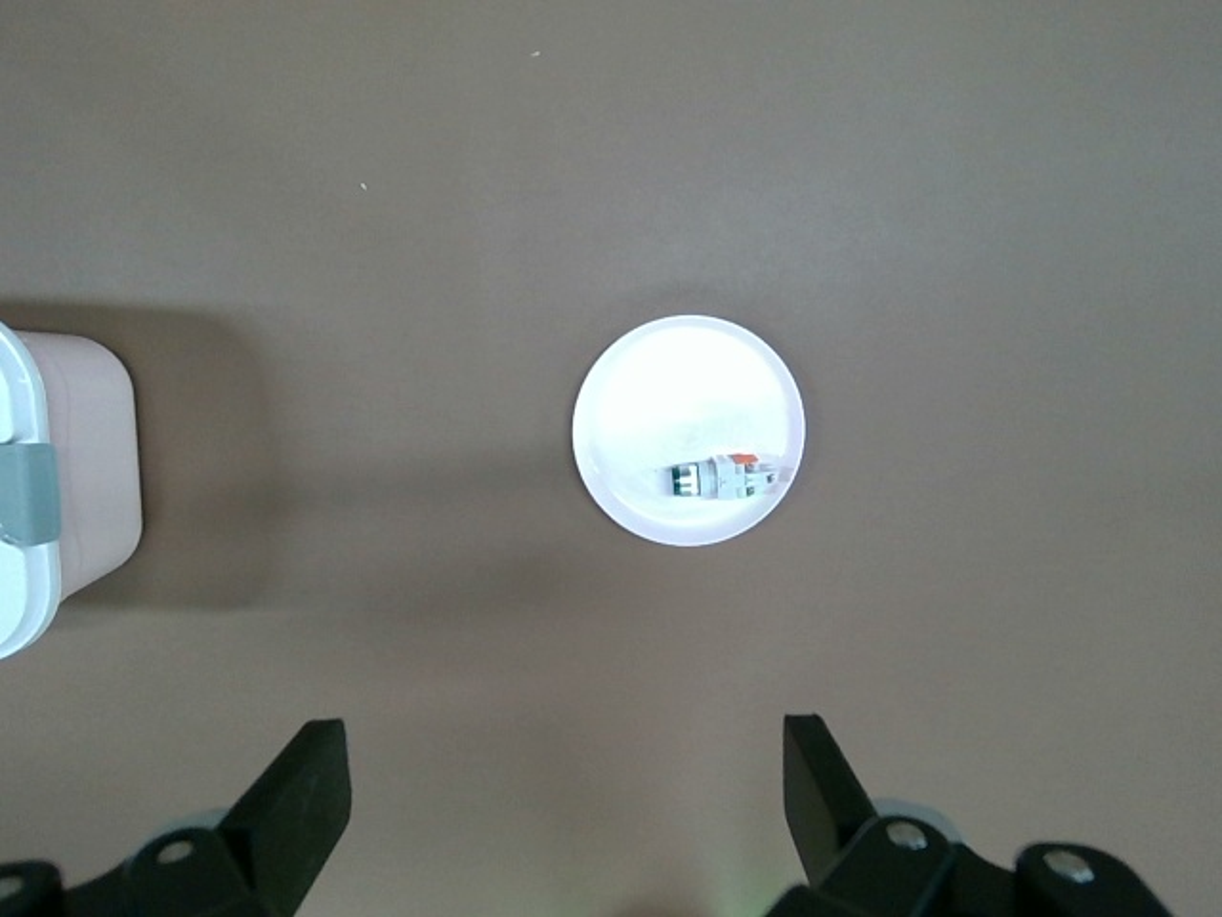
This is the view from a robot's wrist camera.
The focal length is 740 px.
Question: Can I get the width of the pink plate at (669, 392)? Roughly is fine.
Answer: About 188 millimetres.

